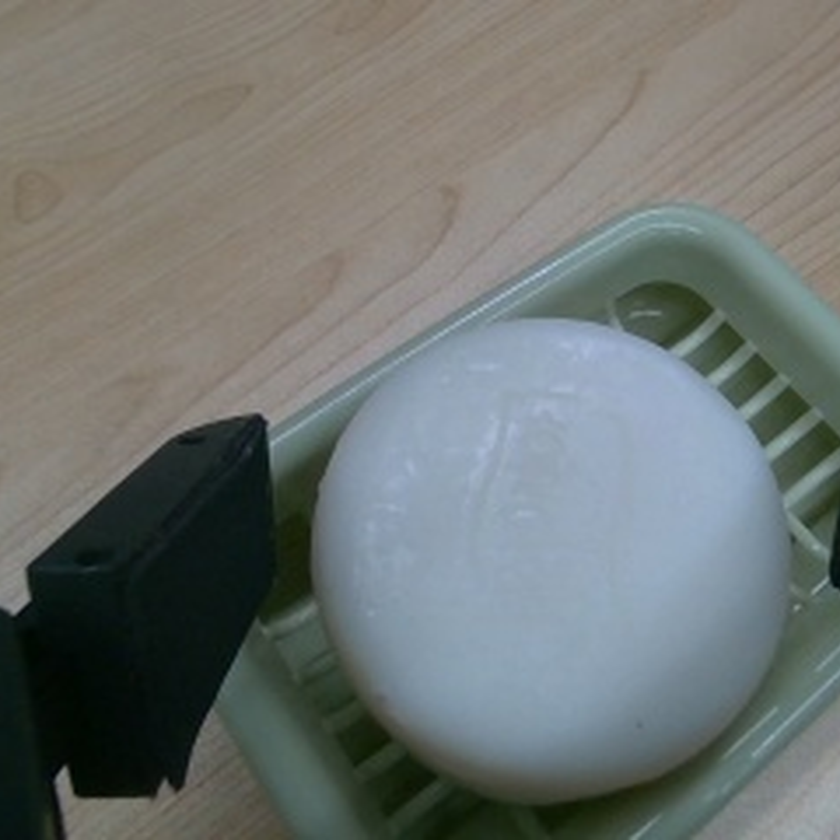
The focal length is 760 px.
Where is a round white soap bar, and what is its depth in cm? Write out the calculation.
Pixel: (554, 533)
Endpoints: (476, 333), (626, 781)
Span in the image = √((626 - 476)² + (781 - 333)²) = 472 px
True span ≈ 6.1 cm
Distance = focal length · true span / span in the image = 760 · 6.1 / 472 = 9.8 cm
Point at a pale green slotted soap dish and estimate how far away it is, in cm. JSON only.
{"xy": [666, 274], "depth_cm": 14.8}
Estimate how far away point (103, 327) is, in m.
0.164
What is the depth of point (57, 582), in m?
0.063
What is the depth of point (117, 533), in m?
0.069
